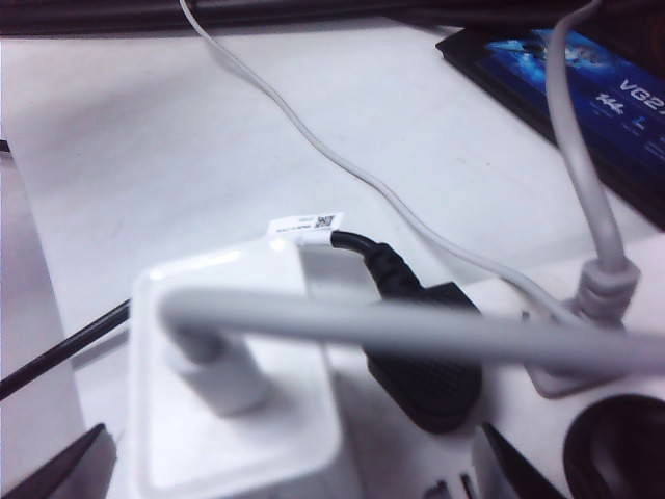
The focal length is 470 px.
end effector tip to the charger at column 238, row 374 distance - 0.032 m
